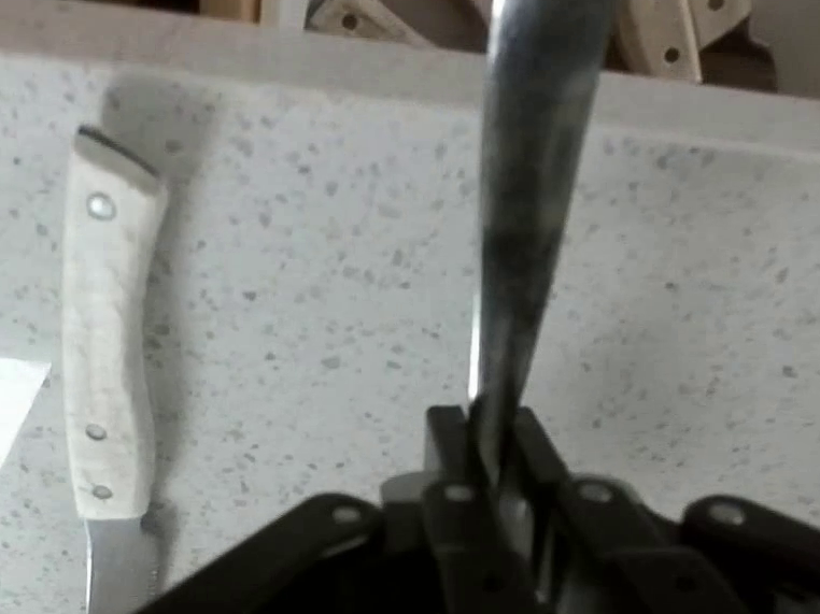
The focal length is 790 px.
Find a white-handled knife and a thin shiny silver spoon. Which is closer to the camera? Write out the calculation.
White-handled knife: at (105, 340), depth ≈ 18.7 cm
Thin shiny silver spoon: at (541, 136), depth ≈ 12.3 cm
Depths: 12.3 < 18.7
Answer: thin shiny silver spoon
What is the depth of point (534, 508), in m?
0.137
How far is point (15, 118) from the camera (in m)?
0.167
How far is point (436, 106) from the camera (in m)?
0.164
